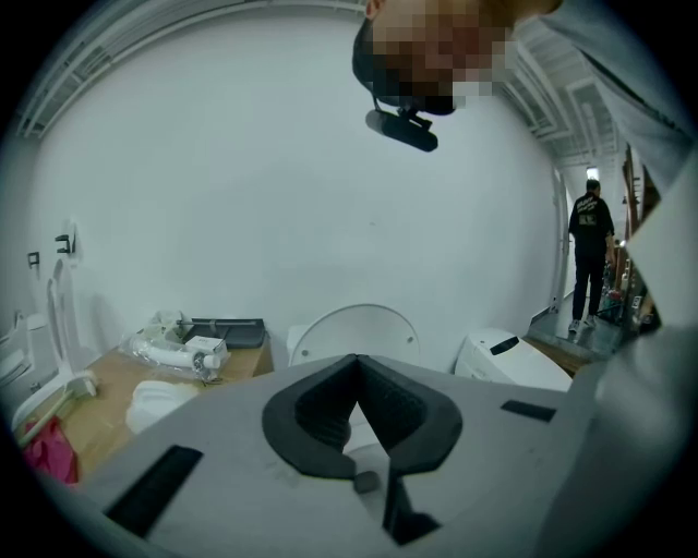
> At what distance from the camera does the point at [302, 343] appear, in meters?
roughly 0.352 meters
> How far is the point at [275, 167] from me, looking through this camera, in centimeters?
roughly 45.4 centimeters
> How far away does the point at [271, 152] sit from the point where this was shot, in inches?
roughly 17.3 inches
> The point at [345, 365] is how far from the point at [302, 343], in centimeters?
roughly 29.3 centimeters
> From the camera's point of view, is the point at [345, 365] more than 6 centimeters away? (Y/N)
Y
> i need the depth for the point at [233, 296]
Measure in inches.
roughly 19.4 inches
